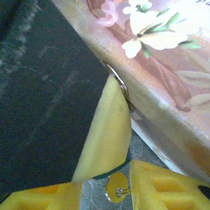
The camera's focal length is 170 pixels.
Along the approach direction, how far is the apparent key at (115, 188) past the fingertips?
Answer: Around 1.7 cm
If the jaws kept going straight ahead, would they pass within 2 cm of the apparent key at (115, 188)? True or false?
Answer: False
